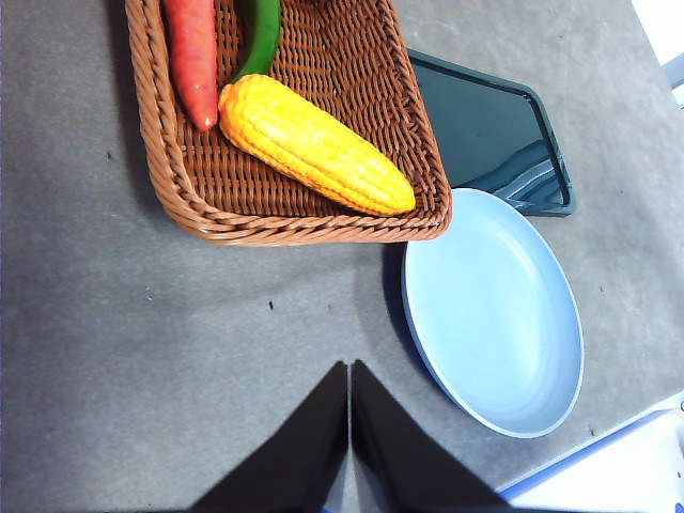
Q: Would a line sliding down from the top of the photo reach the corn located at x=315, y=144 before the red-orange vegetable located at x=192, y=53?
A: No
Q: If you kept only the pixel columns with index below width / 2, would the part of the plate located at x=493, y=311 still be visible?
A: No
